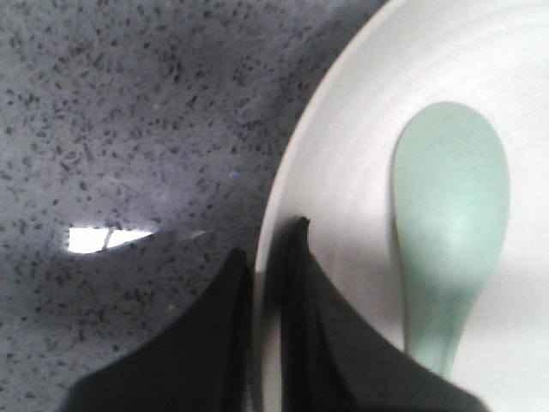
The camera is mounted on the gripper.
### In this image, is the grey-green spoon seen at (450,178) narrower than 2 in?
Yep

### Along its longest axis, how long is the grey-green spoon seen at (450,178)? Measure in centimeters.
Around 9.2 cm

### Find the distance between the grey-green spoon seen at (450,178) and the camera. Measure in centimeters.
Around 14.5 cm

